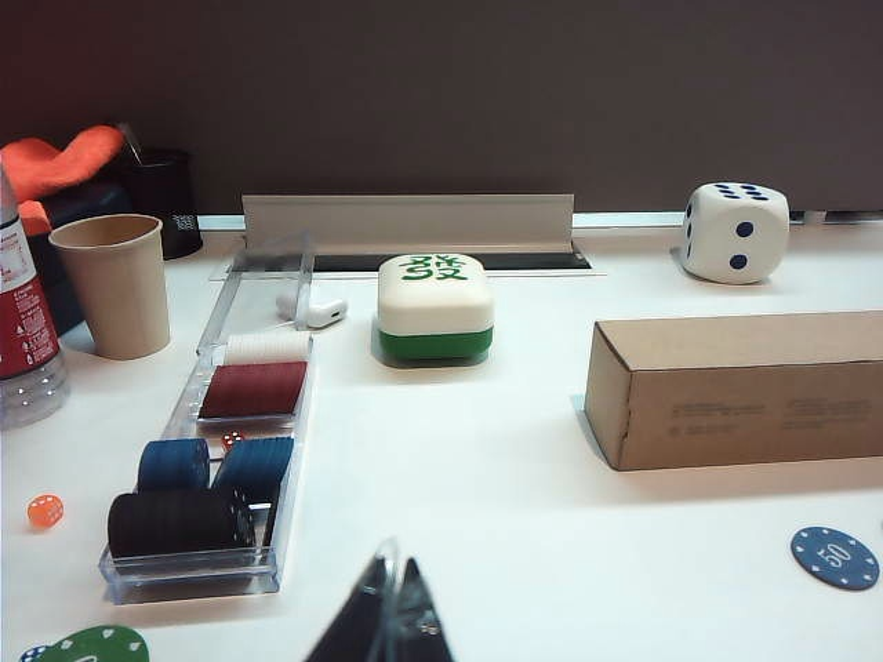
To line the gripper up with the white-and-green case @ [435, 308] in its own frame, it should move 0.7 cm to the left and 12.1 cm down.
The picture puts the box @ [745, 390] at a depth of 34.9 cm.
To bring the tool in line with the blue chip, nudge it right.
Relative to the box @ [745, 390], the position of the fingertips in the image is lower.
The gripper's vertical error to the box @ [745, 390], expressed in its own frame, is 11.8 cm down.
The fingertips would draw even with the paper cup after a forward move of 33.7 cm.
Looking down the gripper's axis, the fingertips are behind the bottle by 26.7 cm.
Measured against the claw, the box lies right.
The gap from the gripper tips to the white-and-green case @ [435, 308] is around 35.4 cm.
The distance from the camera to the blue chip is 30.6 cm.
